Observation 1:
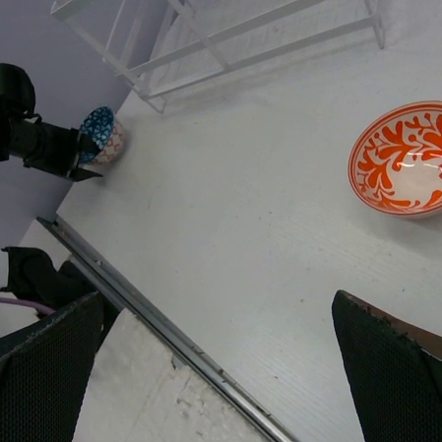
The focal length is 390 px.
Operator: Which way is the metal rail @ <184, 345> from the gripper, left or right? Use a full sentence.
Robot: To grasp the metal rail @ <184, 345>, the jaws have to slide left.
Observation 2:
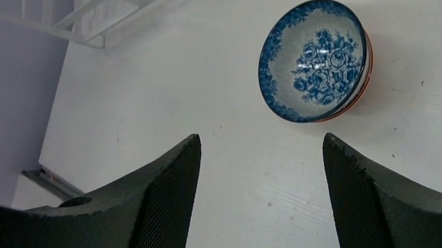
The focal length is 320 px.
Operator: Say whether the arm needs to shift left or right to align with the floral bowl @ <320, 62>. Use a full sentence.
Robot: To center on the floral bowl @ <320, 62>, the arm must translate right.
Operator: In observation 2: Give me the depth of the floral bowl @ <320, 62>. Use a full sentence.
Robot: The camera is separated from the floral bowl @ <320, 62> by 0.341 meters.
